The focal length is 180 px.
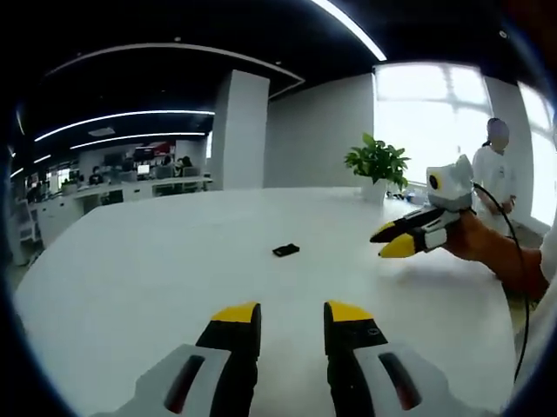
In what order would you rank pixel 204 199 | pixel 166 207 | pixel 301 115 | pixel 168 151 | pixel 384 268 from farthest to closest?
1. pixel 168 151
2. pixel 301 115
3. pixel 204 199
4. pixel 166 207
5. pixel 384 268

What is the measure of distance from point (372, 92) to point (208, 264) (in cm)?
290.8

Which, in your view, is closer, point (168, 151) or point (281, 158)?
point (281, 158)

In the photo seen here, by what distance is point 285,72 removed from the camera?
7.888 feet

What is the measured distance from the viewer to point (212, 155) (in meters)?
2.812

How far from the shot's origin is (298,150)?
3234mm

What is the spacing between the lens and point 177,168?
2.644m

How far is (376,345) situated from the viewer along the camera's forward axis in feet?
0.183

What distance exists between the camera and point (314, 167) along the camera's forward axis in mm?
3009

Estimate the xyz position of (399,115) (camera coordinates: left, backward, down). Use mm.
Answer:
(-1511, -1822, -1324)

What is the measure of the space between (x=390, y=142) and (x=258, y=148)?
6.691 feet

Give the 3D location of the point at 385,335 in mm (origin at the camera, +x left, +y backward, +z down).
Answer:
(-84, -114, 102)

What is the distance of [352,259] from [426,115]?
2.472m

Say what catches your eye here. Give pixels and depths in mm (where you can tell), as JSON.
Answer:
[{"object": "potted plant", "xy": [379, 166], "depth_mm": 795}, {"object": "small black plastic buckle", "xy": [285, 250], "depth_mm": 275}, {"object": "white round table", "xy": [157, 268], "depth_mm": 187}, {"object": "person", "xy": [499, 173]}, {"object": "cable", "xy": [525, 290]}]

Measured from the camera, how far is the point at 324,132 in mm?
2762

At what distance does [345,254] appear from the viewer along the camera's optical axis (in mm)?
275

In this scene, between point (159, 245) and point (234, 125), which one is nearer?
point (159, 245)

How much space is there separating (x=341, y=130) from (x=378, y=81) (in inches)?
41.33
